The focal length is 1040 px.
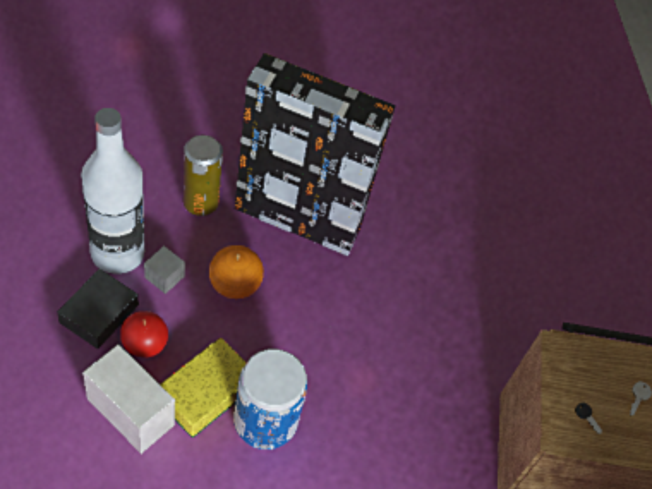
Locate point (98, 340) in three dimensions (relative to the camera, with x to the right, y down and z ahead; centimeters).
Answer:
(-30.4, 12.9, 140.2)

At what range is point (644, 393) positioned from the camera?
1.266 meters

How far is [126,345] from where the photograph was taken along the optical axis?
1.390 meters

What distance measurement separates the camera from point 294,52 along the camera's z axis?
175.8cm

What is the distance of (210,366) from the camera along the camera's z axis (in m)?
1.383

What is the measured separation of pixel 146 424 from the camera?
1.289m

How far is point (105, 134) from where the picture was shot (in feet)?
4.131

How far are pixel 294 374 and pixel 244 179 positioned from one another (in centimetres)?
34.2

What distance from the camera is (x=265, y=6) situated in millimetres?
1807

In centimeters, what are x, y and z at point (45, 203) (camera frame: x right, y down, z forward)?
(-41.0, -6.0, 153.4)

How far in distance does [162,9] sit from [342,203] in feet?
1.810

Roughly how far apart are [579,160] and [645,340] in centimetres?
43.6

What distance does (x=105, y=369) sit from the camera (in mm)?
1315

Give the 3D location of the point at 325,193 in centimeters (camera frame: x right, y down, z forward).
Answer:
(-0.1, -7.2, 145.2)

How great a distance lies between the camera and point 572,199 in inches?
65.60
